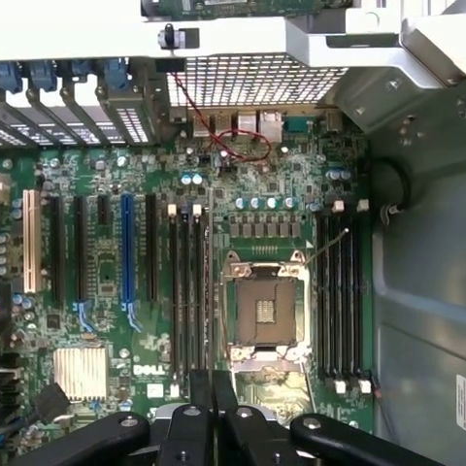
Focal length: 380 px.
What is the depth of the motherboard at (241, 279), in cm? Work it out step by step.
Real size ≈ 31.0 cm
Endpoints: (11, 295), (370, 271)
Size in the image = √((370 − 11)² + (295 − 271)²) = 360 px
Depth = focal length × real size ÷ size in the image = 380 × 31.0 ÷ 360 = 32.7 cm
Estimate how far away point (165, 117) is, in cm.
31.2
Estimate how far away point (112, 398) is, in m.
0.330
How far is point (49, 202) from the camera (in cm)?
32.6
